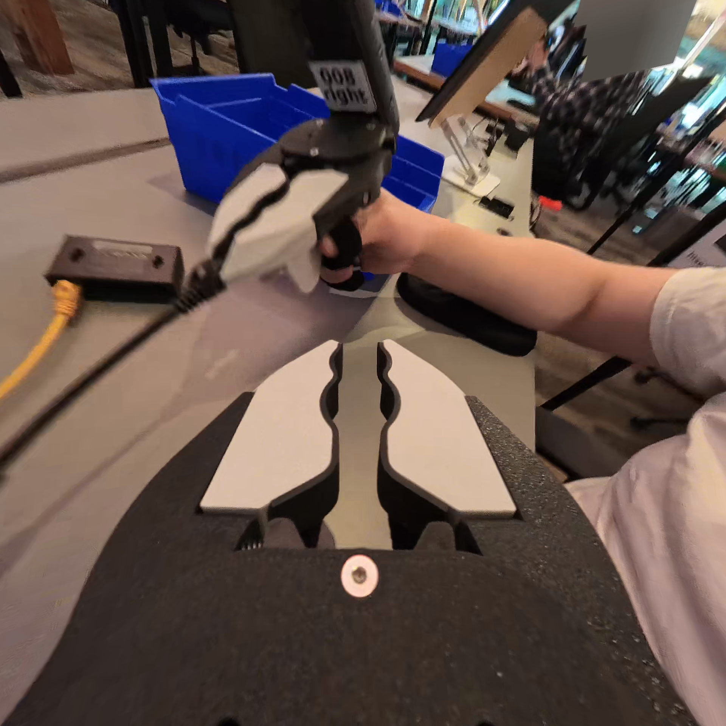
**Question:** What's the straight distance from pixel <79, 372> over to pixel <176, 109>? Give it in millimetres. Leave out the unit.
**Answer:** 283

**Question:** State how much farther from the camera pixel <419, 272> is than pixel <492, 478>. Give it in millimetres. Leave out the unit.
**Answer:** 253

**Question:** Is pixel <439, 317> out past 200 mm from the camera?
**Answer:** yes

